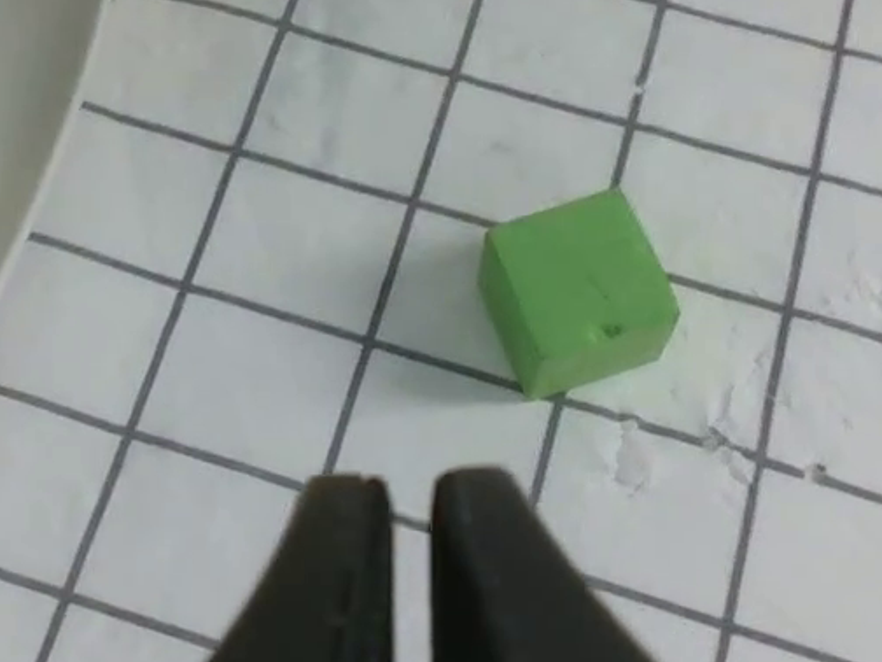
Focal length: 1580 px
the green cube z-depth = 36.0 cm
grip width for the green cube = 4.1 cm
